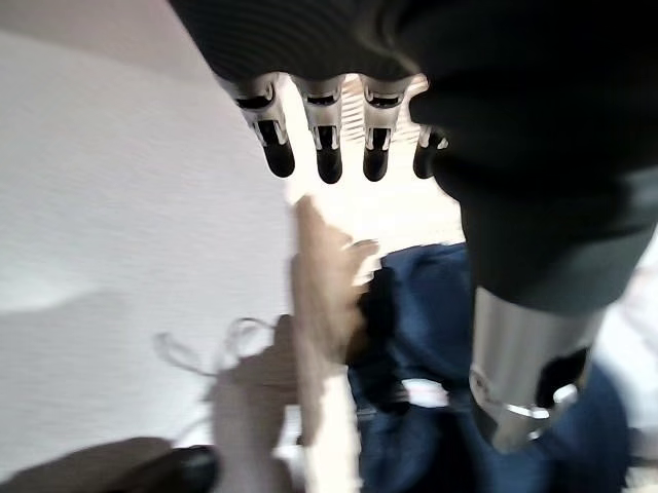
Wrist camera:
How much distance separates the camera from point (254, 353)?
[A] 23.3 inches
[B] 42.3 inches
A

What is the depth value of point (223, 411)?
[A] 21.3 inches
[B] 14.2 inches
A

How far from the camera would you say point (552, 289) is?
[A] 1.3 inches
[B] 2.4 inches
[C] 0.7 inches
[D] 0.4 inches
B

